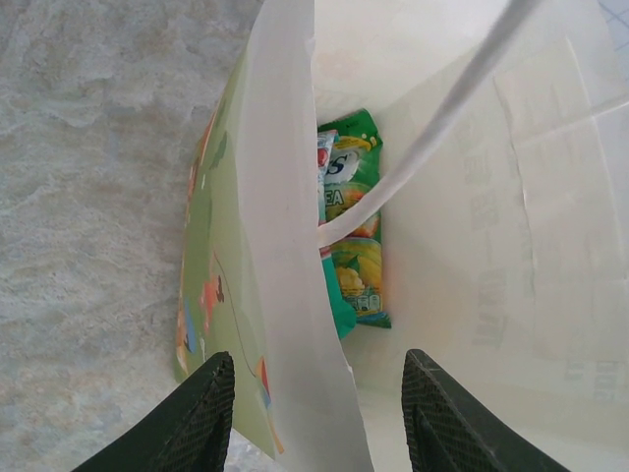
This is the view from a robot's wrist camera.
Would you say the spot at (44, 293) sits under 20 cm away from the camera? Format: JSON

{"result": false}

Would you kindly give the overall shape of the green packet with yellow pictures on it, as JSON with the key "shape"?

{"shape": "rectangular"}

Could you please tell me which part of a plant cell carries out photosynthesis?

The chloroplast

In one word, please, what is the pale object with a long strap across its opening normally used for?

Carrying

What's the camera's distance to the green-yellow packet at pixel (358, 265)? Use centimetres. Format: JSON

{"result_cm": 28.6}

Which is closer to the camera if you compare the spot at (314, 245) and the spot at (551, 17)? Format: JSON

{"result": "spot at (314, 245)"}

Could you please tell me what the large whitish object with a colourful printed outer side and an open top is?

It is an open bag with a pale inside and a strap-like handle.

